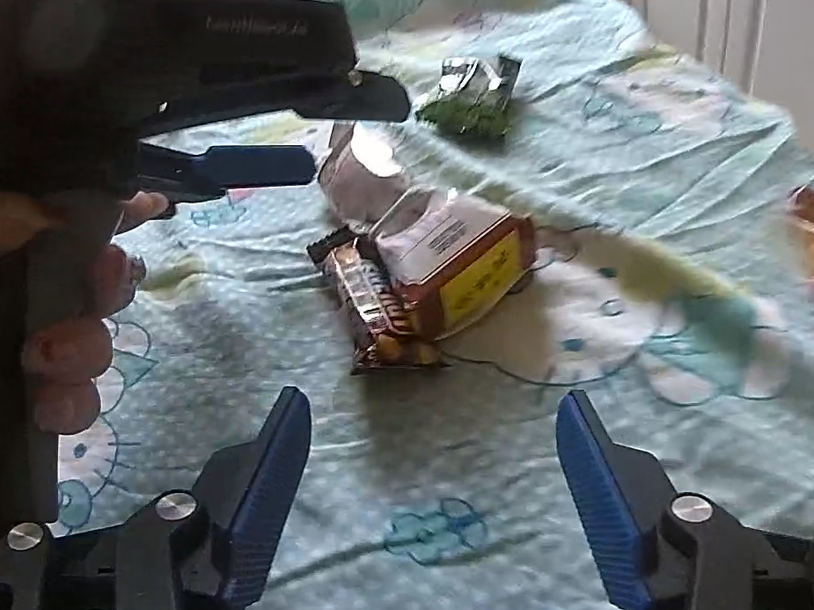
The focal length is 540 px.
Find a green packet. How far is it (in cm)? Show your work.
Pixel: (474, 96)
Endpoints: (434, 90), (512, 104)
Span in pixels = sqrt((512 - 434)^2 + (104 - 90)^2) = 79 px
Real span: about 4.4 cm
Depth = focal length * real span / span in pixels = 540 * 4.4 / 79 = 30.1 cm
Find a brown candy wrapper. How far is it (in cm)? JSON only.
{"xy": [382, 312], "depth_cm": 18.9}
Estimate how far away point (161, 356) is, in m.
0.20
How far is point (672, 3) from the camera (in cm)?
99.7
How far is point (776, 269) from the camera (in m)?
0.19
